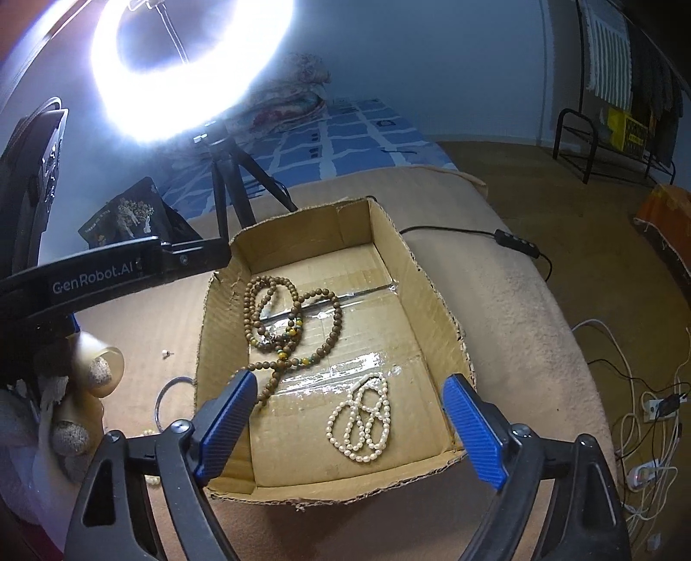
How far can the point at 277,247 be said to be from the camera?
0.982 feet

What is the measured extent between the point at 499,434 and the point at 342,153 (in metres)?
0.65

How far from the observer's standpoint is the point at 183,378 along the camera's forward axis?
0.792 feet

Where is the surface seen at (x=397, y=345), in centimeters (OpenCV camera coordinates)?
(4.3, 3.9, 22.3)

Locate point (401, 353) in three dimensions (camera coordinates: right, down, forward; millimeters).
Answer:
(45, 45, 217)

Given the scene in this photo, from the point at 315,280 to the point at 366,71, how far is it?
4.724 ft

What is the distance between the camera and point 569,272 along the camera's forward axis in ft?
2.08

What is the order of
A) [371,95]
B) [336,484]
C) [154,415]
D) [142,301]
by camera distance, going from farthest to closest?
1. [371,95]
2. [142,301]
3. [154,415]
4. [336,484]

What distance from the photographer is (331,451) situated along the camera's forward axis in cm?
17.4

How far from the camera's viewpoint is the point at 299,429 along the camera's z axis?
0.19m

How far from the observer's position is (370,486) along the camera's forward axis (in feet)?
0.38

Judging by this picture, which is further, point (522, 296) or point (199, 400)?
point (522, 296)

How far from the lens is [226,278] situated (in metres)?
0.26

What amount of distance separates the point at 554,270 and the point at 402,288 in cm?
74.3

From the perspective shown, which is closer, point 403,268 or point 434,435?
point 434,435

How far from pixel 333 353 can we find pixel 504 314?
168 millimetres

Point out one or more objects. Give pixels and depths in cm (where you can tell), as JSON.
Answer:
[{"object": "black tripod", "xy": [233, 190], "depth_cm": 27.2}, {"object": "long brown wooden bead necklace", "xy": [294, 324]}, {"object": "switch", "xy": [516, 244], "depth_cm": 28.6}, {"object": "coiled white pearl strand", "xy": [363, 423]}, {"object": "open cardboard box", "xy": [436, 302], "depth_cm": 17.8}, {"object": "small stud", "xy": [166, 353], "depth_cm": 26.4}]

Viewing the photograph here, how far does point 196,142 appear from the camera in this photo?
0.749 ft
